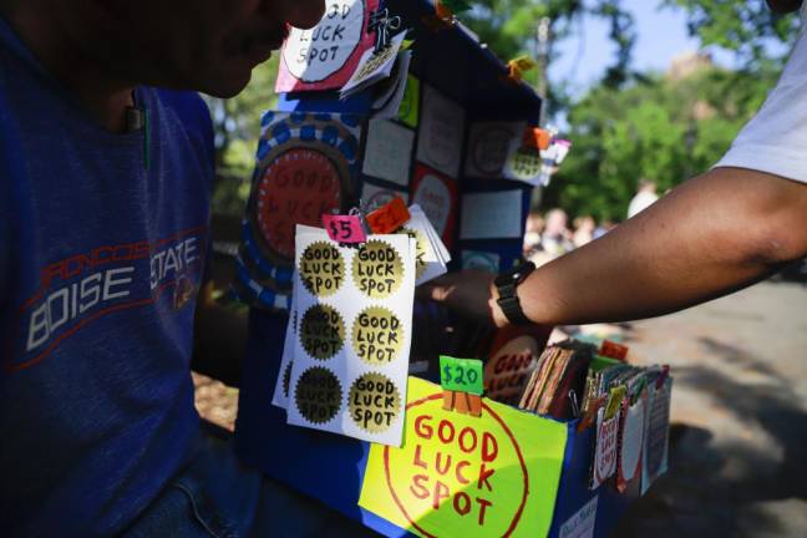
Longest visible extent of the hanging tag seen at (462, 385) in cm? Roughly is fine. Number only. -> 4
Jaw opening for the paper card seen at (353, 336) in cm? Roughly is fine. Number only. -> 9
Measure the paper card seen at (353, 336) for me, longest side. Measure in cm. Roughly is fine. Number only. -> 15
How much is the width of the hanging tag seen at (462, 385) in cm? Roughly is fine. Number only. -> 3
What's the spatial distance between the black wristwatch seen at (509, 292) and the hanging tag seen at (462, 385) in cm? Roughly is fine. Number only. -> 9
